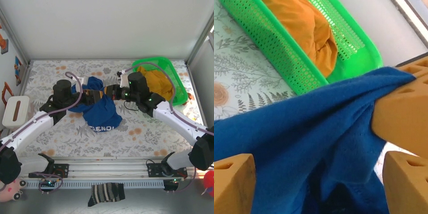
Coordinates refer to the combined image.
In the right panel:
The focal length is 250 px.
From fingertips to the t-shirt at <304, 130>, what's the distance? Reply in plain English.
Answer:
The gap is 0.7in.
